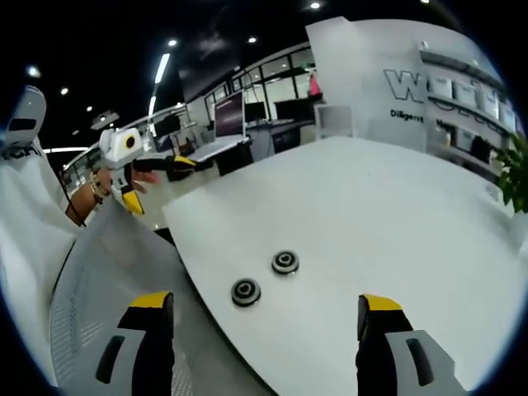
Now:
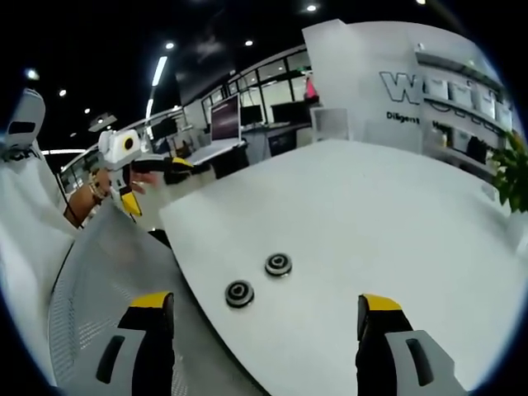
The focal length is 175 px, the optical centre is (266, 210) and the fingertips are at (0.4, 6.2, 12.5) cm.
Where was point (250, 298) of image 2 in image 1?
[256, 296]
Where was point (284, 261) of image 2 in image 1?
[291, 259]
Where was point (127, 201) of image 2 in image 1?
[129, 200]
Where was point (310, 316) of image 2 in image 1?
[317, 315]
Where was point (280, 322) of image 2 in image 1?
[286, 321]
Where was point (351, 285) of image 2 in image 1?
[356, 283]
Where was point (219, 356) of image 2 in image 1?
[224, 354]
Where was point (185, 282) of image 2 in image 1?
[189, 280]
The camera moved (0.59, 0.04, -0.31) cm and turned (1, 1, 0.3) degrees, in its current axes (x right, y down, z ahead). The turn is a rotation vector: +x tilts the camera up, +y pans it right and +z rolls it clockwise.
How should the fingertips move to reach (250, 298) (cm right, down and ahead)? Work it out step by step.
Same point in image 1: (256, 296)
Lens distortion: small
Without the rotation = (256, 296) rotated by (-1, -1, -0.3) degrees = (253, 300)
Disparity in x = 253 - 250 = 3 px, too small to triangulate
Depth by eye ≈ 22.2 cm
Right of the camera ≈ -2.2 cm
Down from the camera ≈ 12.4 cm
Offset = (right, down, depth) - fingertips = (-2.2, 12.4, 22.2) - (0.4, 6.2, 12.5) = (-2.6, 6.2, 9.7) cm
Between the fingers? no
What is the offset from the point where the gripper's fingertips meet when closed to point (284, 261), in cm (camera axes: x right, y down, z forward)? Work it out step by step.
Same point in image 1: (291, 259)
Lens distortion: small
Without the rotation = (291, 259) rotated by (-1, -1, -0.3) degrees = (288, 262)
Disparity in x = 288 - 284 = 4 px, too small to triangulate
Depth by eye ≈ 26.4 cm
Right of the camera ≈ 2.8 cm
Down from the camera ≈ 8.1 cm
Offset = (right, down, depth) - fingertips = (2.8, 8.1, 26.4) - (0.4, 6.2, 12.5) = (2.4, 1.9, 13.9) cm
Between the fingers? no
